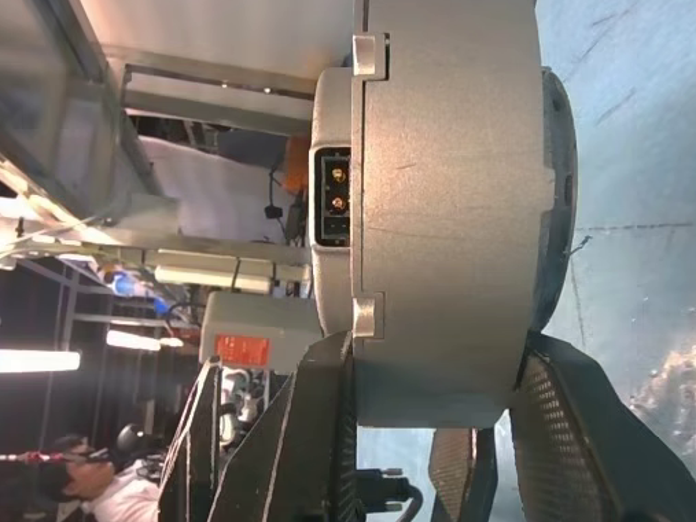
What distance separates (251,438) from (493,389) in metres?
0.040

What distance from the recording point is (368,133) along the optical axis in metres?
0.082

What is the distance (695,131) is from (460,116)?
119mm

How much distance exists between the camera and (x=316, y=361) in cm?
8.4

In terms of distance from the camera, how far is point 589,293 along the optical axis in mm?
199

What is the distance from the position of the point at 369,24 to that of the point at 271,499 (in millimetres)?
71

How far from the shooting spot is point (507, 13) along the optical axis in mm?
87

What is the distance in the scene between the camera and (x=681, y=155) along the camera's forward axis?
16.3 centimetres

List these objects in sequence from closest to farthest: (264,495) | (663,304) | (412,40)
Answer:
1. (264,495)
2. (412,40)
3. (663,304)

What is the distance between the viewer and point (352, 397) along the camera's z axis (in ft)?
0.277

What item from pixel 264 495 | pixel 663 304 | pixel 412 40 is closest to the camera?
pixel 264 495

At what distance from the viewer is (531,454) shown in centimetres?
8.1

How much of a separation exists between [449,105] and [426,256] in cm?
2.3

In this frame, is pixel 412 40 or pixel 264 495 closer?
pixel 264 495

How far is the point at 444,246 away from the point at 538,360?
0.074 ft

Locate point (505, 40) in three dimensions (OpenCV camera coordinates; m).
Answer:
(0.025, -0.034, 0.085)

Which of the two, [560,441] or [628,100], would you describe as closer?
[560,441]

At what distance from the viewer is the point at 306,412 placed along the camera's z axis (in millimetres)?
72

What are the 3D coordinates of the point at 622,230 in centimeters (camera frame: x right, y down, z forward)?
(9.6, -1.1, 18.6)

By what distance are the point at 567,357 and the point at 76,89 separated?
96.3 cm

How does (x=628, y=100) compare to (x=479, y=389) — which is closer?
(x=479, y=389)

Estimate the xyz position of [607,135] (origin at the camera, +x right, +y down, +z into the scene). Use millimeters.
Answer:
(98, -47, 201)

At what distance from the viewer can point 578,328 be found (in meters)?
0.202
